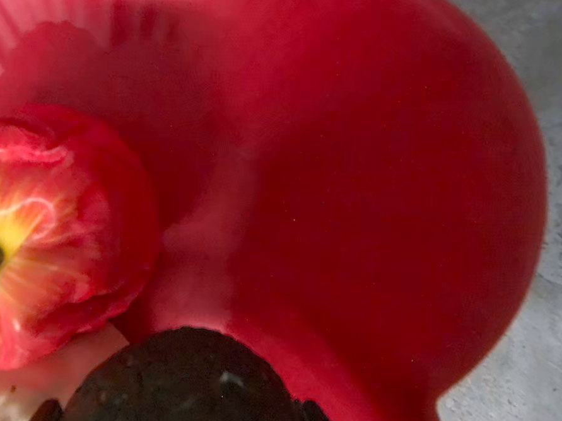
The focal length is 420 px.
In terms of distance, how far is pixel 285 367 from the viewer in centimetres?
13.7

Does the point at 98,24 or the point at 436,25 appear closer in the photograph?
the point at 436,25

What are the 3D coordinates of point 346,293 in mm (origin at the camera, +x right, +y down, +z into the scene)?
(16, 21, 125)

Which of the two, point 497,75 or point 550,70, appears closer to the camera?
point 497,75

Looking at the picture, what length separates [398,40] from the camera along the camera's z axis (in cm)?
10.0

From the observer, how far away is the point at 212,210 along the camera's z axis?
14.8 centimetres

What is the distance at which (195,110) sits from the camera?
143 millimetres

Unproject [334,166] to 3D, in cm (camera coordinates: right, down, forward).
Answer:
(1.3, -1.2, 12.5)

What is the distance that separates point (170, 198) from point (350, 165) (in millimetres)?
62

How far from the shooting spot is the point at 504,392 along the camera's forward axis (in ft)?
0.512

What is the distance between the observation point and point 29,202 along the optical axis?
0.281 ft

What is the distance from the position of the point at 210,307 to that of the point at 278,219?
0.129ft

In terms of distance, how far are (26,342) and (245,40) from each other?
3.85 inches

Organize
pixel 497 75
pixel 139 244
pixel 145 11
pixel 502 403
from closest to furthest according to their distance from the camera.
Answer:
pixel 497 75 < pixel 139 244 < pixel 145 11 < pixel 502 403

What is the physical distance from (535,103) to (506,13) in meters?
0.026

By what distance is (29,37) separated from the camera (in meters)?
0.140

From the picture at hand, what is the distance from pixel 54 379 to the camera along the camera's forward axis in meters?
0.107

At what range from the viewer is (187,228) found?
5.86 inches

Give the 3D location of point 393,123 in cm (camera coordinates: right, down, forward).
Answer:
(2.5, -2.0, 11.0)

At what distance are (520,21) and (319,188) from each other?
0.074 metres

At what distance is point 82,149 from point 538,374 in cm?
14.8

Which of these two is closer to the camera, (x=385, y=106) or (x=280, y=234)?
(x=385, y=106)

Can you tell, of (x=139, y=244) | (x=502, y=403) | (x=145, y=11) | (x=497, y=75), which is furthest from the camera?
(x=502, y=403)
